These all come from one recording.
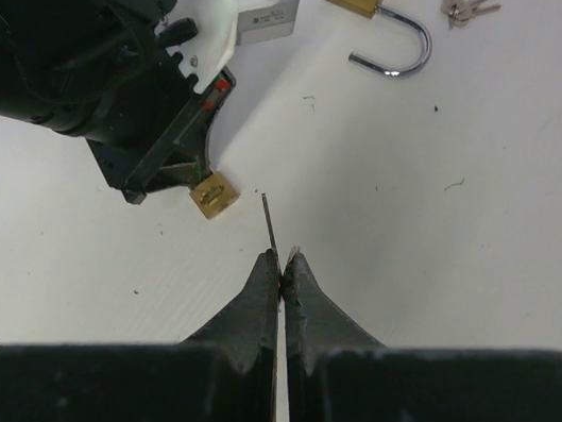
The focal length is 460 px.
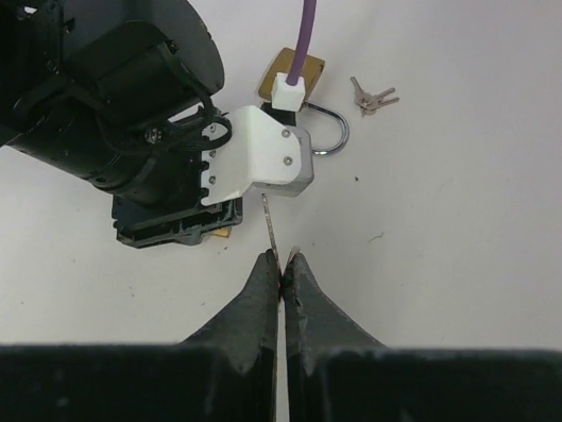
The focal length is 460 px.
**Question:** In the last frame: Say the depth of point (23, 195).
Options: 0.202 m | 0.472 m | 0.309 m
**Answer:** 0.472 m

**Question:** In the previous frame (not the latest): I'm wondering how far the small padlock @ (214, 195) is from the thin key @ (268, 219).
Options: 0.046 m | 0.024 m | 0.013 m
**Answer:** 0.046 m

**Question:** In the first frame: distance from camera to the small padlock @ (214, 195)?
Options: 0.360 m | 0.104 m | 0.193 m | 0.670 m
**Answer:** 0.360 m

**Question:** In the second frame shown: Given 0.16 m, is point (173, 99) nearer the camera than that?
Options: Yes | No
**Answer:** No

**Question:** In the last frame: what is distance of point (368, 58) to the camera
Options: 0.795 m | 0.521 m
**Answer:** 0.521 m

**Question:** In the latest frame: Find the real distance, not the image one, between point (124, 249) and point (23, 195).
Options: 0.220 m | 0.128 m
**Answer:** 0.128 m

